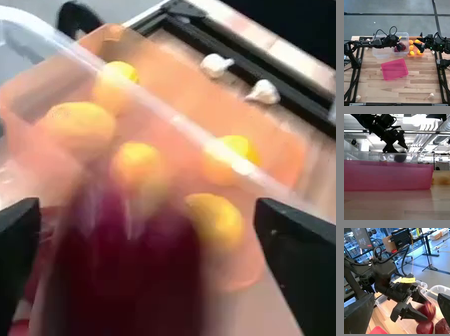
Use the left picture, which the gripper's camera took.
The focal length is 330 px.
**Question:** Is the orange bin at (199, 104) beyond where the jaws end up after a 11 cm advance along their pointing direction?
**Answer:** yes

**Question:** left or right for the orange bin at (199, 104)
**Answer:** right

